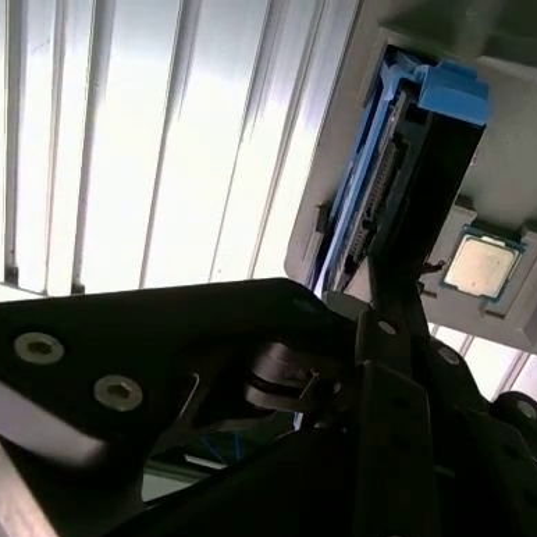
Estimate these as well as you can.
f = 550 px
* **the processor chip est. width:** 1.3in
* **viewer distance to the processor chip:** 11.7in
